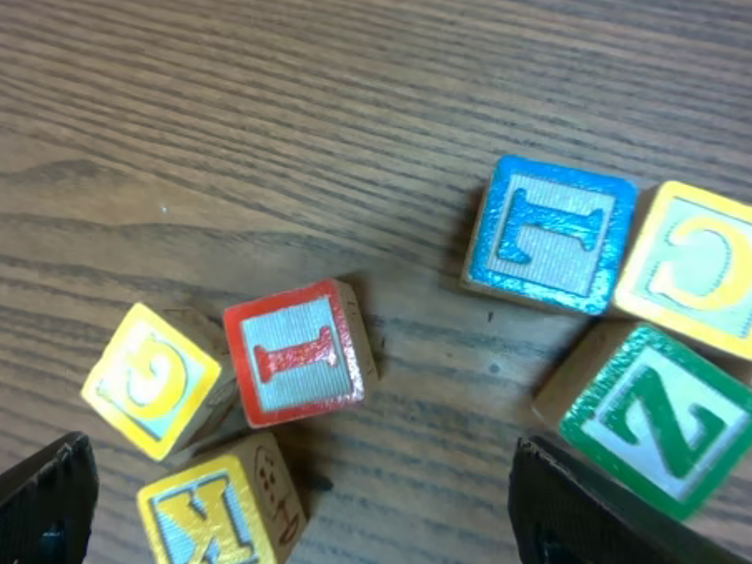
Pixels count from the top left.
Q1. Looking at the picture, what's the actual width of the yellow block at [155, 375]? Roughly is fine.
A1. 0.03 m

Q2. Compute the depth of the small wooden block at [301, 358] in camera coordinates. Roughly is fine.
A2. 0.13 m

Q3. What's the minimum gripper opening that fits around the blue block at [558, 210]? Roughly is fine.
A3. 0.03 m

